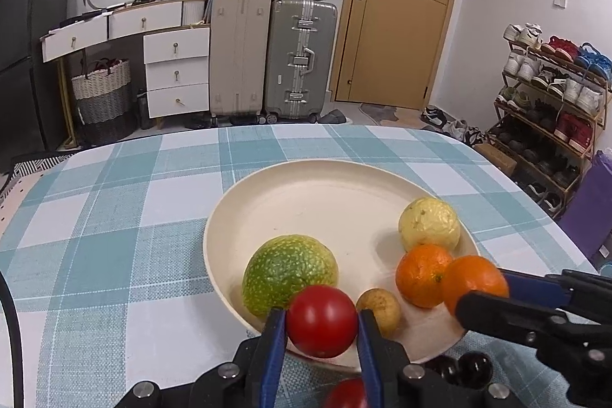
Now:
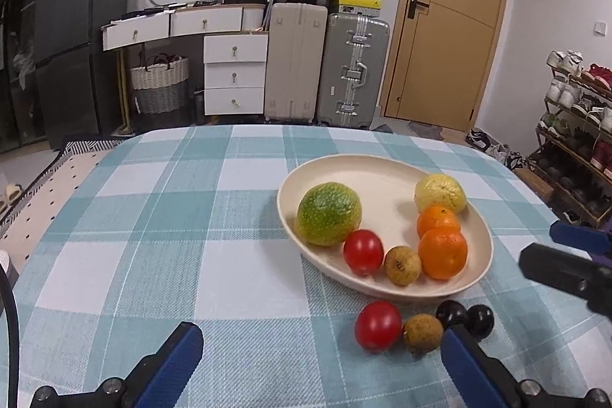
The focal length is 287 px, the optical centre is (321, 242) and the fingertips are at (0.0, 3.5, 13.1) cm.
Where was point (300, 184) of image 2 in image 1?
[237, 211]
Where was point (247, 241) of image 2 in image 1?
[175, 299]
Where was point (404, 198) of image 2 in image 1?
[369, 210]
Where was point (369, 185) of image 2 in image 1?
[325, 199]
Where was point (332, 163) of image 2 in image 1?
[277, 176]
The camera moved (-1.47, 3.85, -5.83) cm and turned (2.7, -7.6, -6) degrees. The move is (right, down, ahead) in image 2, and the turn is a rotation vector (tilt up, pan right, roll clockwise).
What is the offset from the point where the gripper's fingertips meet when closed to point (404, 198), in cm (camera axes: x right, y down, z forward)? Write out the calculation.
Same point in image 1: (369, 210)
Lens distortion: small
Corrected for the turn = (369, 210) rotated by (-2.7, 7.6, 6) degrees = (411, 230)
Disparity in y = 230 − 198 = 32 px
Pixels from centre = 230 − 242 = -12 px
Depth = (focal length × move down − pixels from centre × move ahead) ÷ disparity = (287 × 3.85 − (-12) × (-5.83)) ÷ 32 = (1104.95 − 69.96) ÷ 32 = 1034.99 ÷ 32 = 32.3 cm
Right of the camera ≈ 9.6 cm
Down from the camera ≈ -5.2 cm
Offset = (right, down, depth) − fingertips = (9.6, -5.2, 32.3) − (0.0, 3.5, 13.1) = (9.6, -8.7, 19.2) cm
Between the fingers? no
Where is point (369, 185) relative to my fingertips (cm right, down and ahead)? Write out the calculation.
Same point in image 1: (325, 199)
Lens distortion: small
Corrected for the turn = (325, 199) rotated by (-2.7, 7.6, 6) degrees = (367, 215)
Disparity in y = 215 − 185 = 30 px
Pixels from centre = 215 − 242 = -27 px
Depth = (focal length × move down − pixels from centre × move ahead) ÷ disparity = (287 × 3.85 − (-27) × (-5.83)) ÷ 30 = (1104.95 − 157.41) ÷ 30 = 947.54 ÷ 30 = 31.6 cm
Right of the camera ≈ 5.4 cm
Down from the camera ≈ -6.4 cm
Offset = (right, down, depth) − fingertips = (5.4, -6.4, 31.6) − (0.0, 3.5, 13.1) = (5.4, -9.9, 18.5) cm
Between the fingers? no
